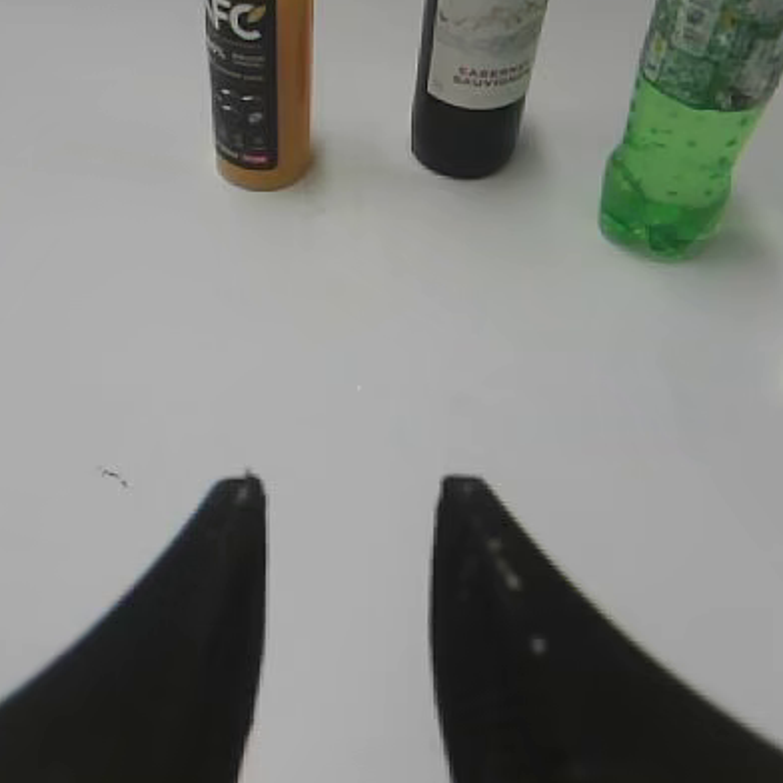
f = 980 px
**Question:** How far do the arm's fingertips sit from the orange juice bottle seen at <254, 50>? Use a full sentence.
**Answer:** The distance from the fingertips to the orange juice bottle seen at <254, 50> is 383 mm.

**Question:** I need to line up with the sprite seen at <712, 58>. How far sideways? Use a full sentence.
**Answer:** The sideways correction needed to align the end effector with the sprite seen at <712, 58> is 156 mm to the right.

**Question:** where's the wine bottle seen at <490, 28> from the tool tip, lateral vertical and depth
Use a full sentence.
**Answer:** The move that takes the tool tip to the wine bottle seen at <490, 28>, in its own frame, is 72 mm to the right, 26 mm up and 386 mm forward.

